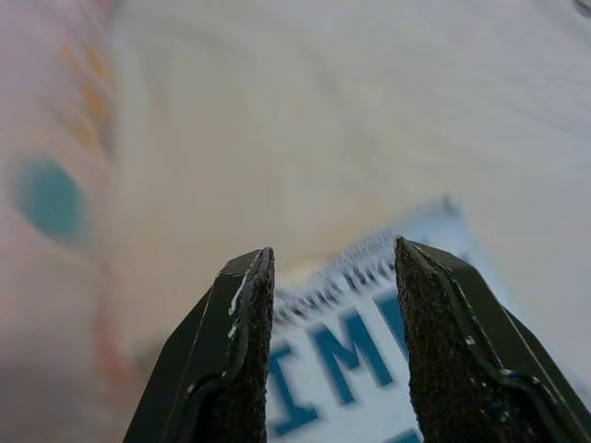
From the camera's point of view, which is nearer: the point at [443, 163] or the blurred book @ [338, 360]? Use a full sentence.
Weighing the point at [443, 163] against the blurred book @ [338, 360] for camera distance, the nearer is the blurred book @ [338, 360].

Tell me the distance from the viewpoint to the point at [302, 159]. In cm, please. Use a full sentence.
The camera is separated from the point at [302, 159] by 26.2 centimetres.

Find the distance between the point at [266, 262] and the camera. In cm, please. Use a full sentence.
The estimated depth of the point at [266, 262] from the camera is 10.0 centimetres.

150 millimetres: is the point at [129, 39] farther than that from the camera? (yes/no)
Yes

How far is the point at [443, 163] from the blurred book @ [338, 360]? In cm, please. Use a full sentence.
As the crow flies, the point at [443, 163] to the blurred book @ [338, 360] is 17.4 centimetres.

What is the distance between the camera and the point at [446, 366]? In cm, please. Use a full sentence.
The estimated depth of the point at [446, 366] from the camera is 7.1 centimetres.

